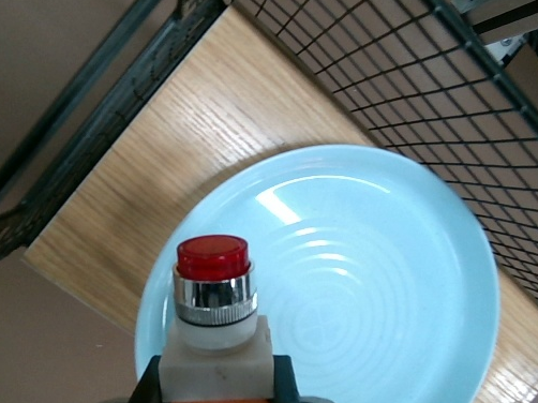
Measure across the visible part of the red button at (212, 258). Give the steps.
Real size ≈ 2.2 cm
Edge pixels: (178, 258), (248, 258)
Size in pixels = 248 − 178 = 70 px
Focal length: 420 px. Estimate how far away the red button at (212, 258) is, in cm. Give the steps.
Depth = focal length × real size / size in pixels = 420 × 2.2 / 70 = 13.2 cm
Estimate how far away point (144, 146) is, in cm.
19.1
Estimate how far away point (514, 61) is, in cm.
40.5
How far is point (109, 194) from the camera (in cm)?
19.2
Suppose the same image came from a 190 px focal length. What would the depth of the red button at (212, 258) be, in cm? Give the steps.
Depth = focal length × real size / size in pixels = 190 × 2.2 / 70 = 6.0 cm
